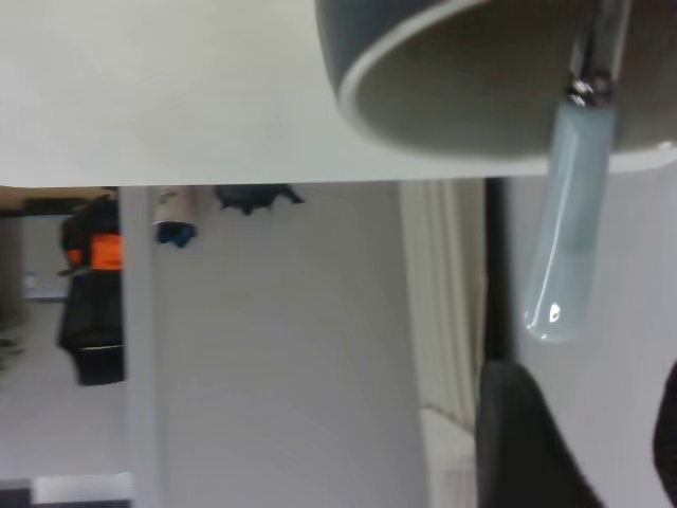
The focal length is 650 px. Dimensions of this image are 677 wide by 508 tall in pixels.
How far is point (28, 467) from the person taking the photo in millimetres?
3688

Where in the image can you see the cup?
(423, 62)

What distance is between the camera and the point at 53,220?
3829 mm

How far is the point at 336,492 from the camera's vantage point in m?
1.564

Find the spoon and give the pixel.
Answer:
(567, 212)

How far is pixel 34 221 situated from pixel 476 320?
333.5cm

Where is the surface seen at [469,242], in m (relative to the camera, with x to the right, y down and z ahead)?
(0.236, -0.036, 1.237)

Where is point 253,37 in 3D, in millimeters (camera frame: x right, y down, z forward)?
(-43, -105, 303)

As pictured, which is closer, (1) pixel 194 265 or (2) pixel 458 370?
(2) pixel 458 370

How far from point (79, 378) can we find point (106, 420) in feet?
1.022

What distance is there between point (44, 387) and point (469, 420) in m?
3.104

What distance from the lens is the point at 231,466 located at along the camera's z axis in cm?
159.6

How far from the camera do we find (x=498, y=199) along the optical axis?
1227 mm

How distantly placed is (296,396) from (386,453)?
0.255 meters

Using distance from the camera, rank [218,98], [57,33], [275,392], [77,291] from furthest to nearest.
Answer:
[77,291] → [275,392] → [218,98] → [57,33]

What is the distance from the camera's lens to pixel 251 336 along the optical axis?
1.606 metres

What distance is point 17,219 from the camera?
3.850 meters

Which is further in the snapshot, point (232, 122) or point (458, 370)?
point (458, 370)

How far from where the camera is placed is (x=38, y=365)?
3706 mm
